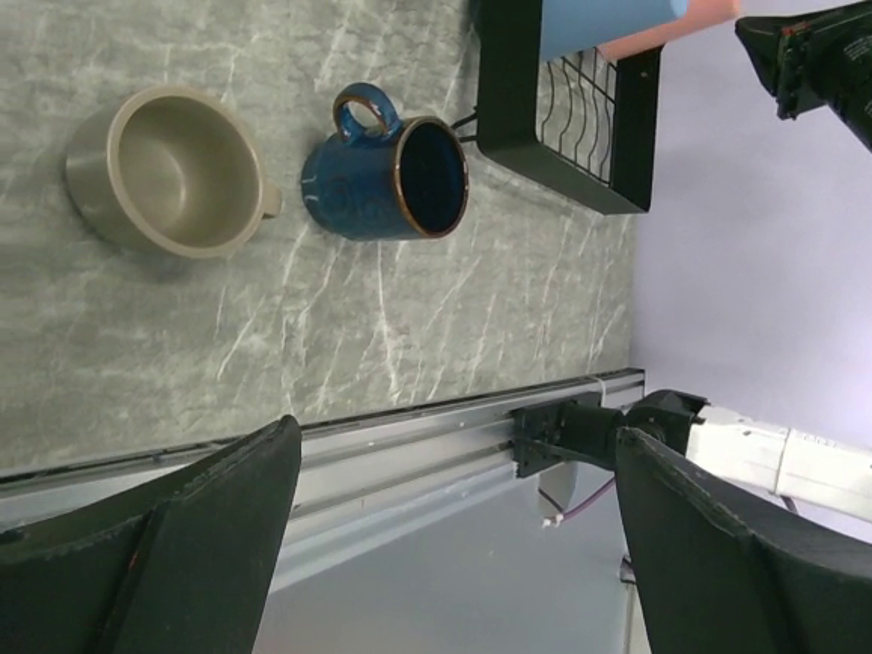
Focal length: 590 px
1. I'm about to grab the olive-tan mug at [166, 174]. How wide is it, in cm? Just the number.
7.3
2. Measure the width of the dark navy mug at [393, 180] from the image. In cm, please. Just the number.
8.7
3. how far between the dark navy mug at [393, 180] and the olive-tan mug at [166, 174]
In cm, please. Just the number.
10.4
